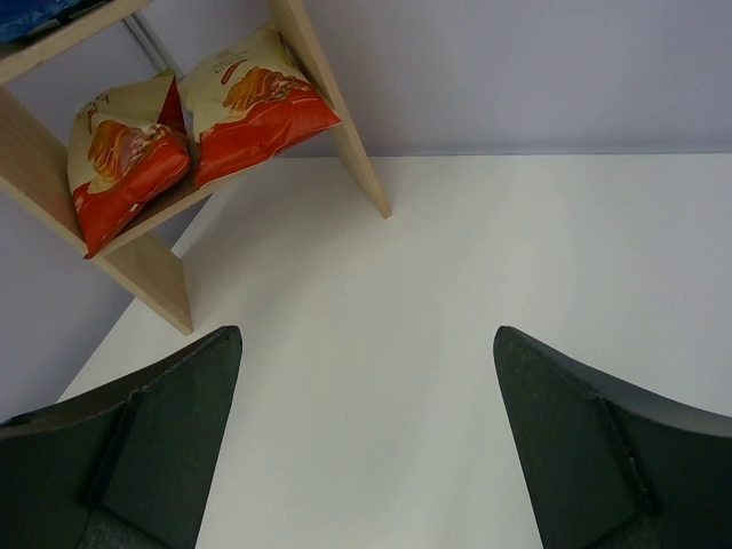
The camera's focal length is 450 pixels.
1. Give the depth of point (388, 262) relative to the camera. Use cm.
68.6 cm
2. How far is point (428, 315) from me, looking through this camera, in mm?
605 mm
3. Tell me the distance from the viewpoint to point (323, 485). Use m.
0.516 m
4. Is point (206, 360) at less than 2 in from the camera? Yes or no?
no
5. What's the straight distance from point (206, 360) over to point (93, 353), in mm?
824 mm
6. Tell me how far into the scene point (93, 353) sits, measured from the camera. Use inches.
31.4 in
